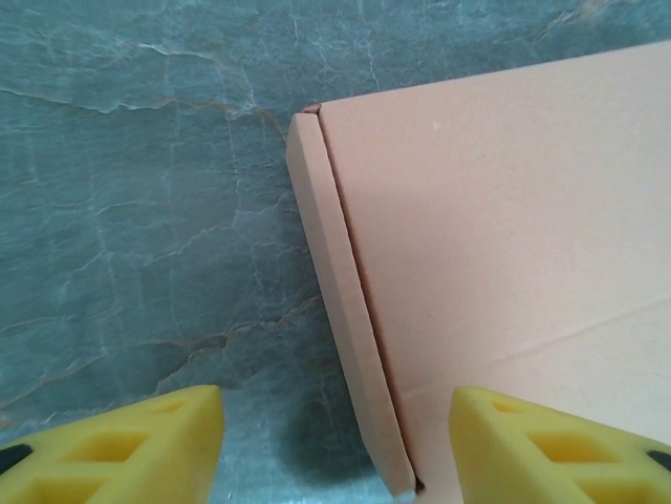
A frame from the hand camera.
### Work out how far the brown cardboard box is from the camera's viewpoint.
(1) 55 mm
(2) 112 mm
2

